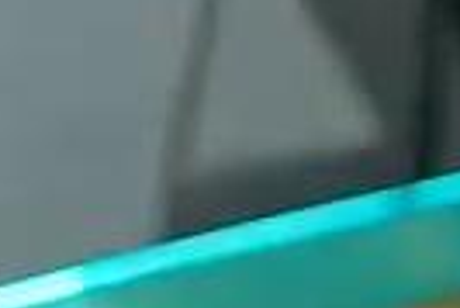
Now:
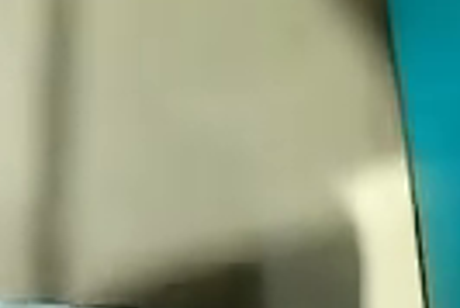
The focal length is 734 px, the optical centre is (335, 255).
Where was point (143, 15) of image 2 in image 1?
out of view
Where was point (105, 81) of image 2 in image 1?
out of view
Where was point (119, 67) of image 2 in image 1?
out of view
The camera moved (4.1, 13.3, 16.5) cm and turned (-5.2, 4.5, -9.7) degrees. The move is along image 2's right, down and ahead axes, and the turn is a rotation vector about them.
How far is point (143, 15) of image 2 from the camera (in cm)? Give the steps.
Match in image 1: out of view, so can't triangulate
Depth ≈ 16.7 cm
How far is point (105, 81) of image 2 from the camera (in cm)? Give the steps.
Match in image 1: out of view, so can't triangulate
Depth ≈ 16.4 cm
